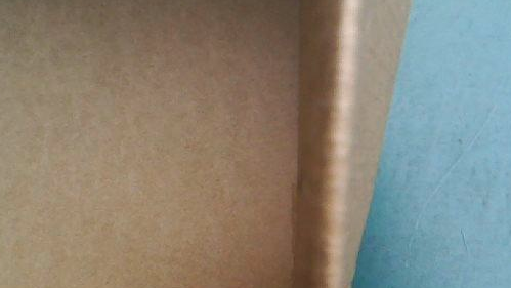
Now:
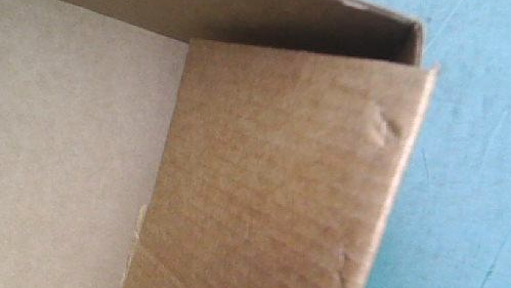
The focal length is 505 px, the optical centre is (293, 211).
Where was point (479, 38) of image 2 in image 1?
[499, 152]
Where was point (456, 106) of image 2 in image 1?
[485, 199]
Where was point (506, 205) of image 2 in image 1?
out of view
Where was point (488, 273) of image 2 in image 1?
out of view
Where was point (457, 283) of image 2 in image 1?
out of view
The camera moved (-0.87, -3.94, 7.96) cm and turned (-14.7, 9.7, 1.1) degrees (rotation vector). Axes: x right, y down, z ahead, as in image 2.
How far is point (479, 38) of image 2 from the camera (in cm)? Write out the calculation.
In image 1: (499, 152)
Lens distortion: small
Corrected for the turn = (499, 152) rotated by (14.7, -9.7, -1.1) degrees = (412, 17)
Parallax in x = 412 - 479 = -67 px
Pixels from centre = 412 - 293 = 119 px
Depth = (focal length * move right - pixels from centre * move ahead) / parallax = (505 * (-0.87) - 119 * 7.96) / (-67) = (-439.35 - 947.24) / (-67) = -1386.59 / (-67) = 20.7 cm
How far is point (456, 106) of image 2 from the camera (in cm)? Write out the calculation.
In image 1: (485, 199)
Lens distortion: small
Corrected for the turn = (485, 199) rotated by (14.7, -9.7, -1.1) degrees = (396, 66)
Parallax in x = 396 - 456 = -60 px
Pixels from centre = 396 - 293 = 103 px
Depth = (focal length * move right - pixels from centre * move ahead) / parallax = (505 * (-0.87) - 103 * 7.96) / (-60) = (-439.35 - 819.88) / (-60) = -1259.23 / (-60) = 21.0 cm
